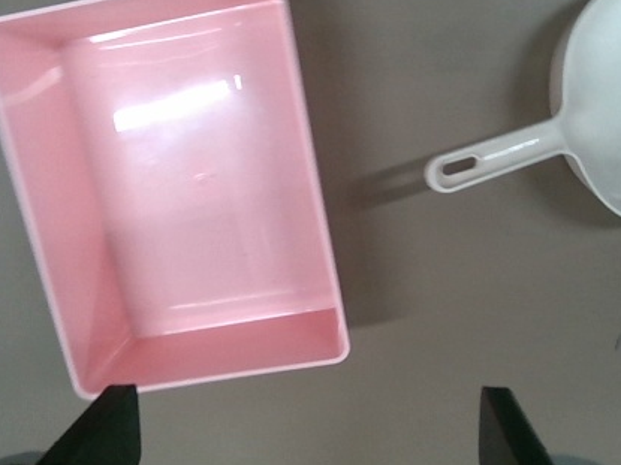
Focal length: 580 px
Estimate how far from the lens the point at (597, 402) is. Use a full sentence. Along the camera's viewing axis, the point at (597, 402) is 583 millimeters out.
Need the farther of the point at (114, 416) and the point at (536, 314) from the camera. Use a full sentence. Seen from the camera, of the point at (114, 416) and the point at (536, 314) the further one is the point at (536, 314).
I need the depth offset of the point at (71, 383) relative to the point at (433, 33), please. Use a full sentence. Along the optical axis, the point at (71, 383) is offset behind the point at (433, 33) by 111 millimeters.
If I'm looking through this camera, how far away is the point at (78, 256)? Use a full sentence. The point at (78, 256) lies at roughly 542 millimeters from the camera.
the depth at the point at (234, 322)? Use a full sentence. The range from the camera to the point at (234, 322) is 595 millimeters.
